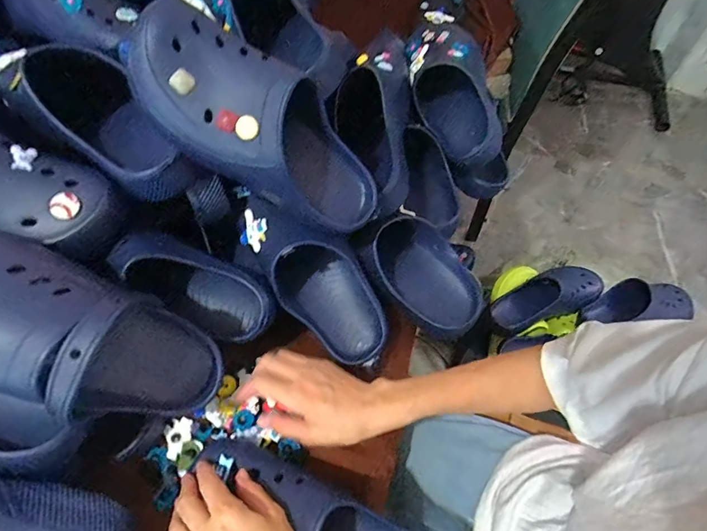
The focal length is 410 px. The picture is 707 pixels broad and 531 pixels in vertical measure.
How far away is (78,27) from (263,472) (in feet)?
2.026

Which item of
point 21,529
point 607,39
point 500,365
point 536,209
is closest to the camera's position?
point 21,529

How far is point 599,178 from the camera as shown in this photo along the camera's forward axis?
1.537 metres

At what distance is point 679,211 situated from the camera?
137.4 centimetres

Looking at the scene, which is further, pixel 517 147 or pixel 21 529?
pixel 517 147

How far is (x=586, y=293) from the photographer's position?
92.8 centimetres

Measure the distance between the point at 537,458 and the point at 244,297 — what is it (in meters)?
0.415

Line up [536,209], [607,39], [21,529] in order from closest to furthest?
1. [21,529]
2. [536,209]
3. [607,39]

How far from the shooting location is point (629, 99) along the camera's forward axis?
65.81 inches

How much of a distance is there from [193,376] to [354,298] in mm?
202

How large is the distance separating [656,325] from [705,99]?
2.014m

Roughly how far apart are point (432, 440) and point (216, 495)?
12.74 inches

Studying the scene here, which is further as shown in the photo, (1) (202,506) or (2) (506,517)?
(2) (506,517)

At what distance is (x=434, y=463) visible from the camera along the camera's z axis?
0.564 m

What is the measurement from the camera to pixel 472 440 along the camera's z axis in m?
0.573

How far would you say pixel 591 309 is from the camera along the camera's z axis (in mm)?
933

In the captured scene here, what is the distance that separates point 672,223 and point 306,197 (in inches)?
57.56

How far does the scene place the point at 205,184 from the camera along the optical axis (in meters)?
0.458

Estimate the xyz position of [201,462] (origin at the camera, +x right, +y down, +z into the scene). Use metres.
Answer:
(-0.148, 0.193, 0.402)

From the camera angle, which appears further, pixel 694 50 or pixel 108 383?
pixel 694 50

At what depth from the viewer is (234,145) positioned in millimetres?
390

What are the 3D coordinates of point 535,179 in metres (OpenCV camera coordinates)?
(0.674, -0.319, 1.531)

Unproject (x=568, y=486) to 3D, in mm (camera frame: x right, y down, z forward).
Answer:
(238, 245, 458)
